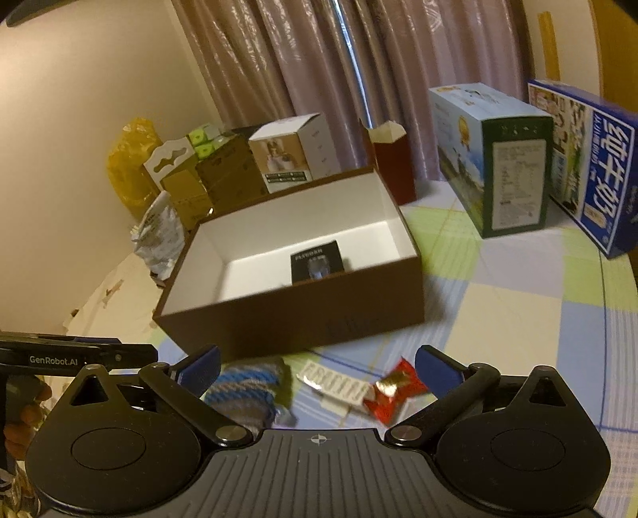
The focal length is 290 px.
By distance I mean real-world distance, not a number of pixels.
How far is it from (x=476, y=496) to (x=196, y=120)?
7.119 ft

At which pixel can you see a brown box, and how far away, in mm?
(295, 319), 349 mm

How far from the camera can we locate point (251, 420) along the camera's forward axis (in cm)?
27.8

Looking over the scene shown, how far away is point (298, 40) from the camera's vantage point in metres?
1.169

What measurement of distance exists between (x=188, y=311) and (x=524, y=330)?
418 millimetres

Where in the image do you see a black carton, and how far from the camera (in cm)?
[317,265], 44.0 cm

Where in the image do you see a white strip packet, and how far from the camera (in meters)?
[335, 387], 0.301 meters

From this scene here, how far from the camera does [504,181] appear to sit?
360 mm

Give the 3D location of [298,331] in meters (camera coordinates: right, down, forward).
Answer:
(-0.025, 0.069, 0.366)

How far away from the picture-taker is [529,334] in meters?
0.299

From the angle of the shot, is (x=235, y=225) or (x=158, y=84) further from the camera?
(x=158, y=84)

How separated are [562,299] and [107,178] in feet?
6.341

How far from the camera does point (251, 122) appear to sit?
5.793 feet

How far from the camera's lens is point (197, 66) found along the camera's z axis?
1.538 meters

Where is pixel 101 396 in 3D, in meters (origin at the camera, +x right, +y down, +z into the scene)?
(-0.064, 0.036, 0.066)

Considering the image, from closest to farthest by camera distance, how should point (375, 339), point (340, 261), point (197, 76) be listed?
point (375, 339) < point (340, 261) < point (197, 76)

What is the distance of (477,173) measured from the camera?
1.249ft

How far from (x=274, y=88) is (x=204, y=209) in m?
0.788

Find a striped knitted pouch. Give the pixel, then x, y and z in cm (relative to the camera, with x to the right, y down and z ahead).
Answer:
(247,393), at (-7.9, 13.2, 31.0)

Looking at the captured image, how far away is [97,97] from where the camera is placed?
1.104 metres

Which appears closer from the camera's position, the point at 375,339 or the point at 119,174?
the point at 375,339

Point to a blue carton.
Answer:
[586,167]

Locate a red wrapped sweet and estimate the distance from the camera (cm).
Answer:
(393,393), 29.1 cm
